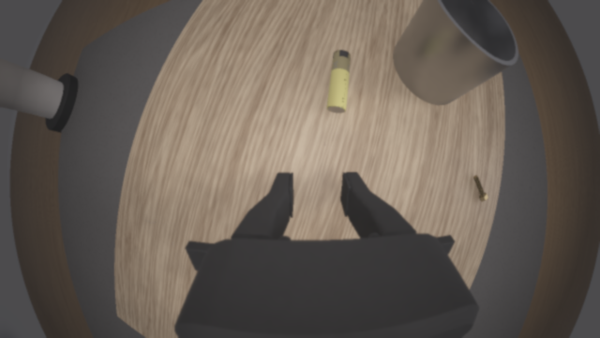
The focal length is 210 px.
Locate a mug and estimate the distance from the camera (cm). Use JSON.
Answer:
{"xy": [449, 53], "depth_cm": 9.5}

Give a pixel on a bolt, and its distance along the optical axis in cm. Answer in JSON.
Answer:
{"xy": [480, 189], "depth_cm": 14.4}

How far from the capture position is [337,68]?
147mm

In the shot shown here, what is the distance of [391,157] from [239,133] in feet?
0.388

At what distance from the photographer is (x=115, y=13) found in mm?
999

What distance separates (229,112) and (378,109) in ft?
0.388

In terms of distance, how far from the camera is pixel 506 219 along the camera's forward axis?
5.76 inches

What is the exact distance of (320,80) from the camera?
0.160 m

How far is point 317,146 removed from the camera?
157 millimetres

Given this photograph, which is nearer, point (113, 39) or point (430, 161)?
point (430, 161)

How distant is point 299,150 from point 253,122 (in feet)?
0.137

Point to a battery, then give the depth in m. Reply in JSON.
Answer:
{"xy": [338, 82], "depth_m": 0.145}

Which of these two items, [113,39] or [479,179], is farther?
[113,39]

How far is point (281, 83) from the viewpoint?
16.1 cm

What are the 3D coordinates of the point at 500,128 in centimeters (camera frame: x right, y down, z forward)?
(21.0, -4.3, 15.3)

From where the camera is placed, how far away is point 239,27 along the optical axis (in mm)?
167

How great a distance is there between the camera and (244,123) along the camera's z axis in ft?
0.524

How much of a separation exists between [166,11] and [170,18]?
0.78 inches

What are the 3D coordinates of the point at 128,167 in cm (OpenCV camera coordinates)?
(-16.5, -0.1, 16.1)
